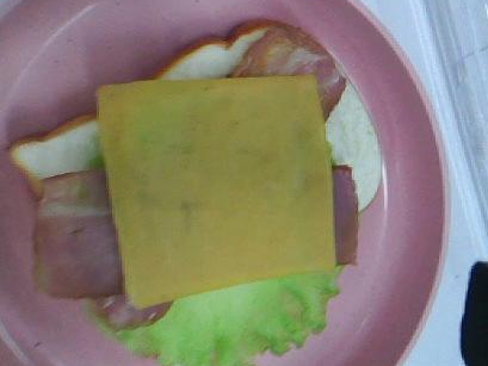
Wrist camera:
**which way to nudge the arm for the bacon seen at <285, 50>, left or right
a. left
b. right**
b

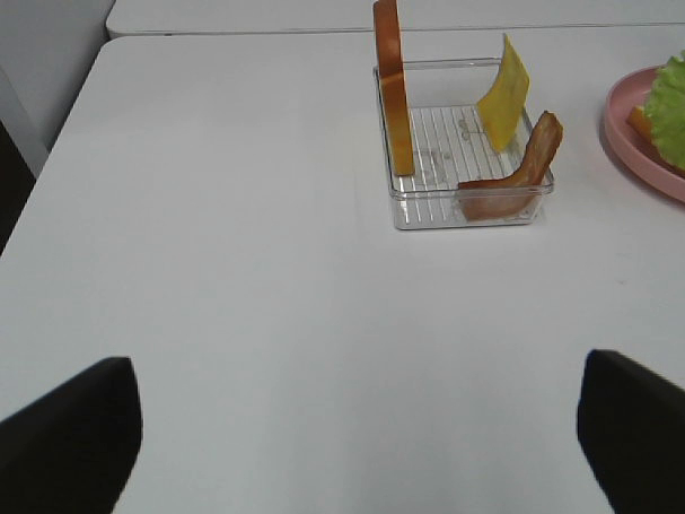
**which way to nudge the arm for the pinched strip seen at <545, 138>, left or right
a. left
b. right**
b

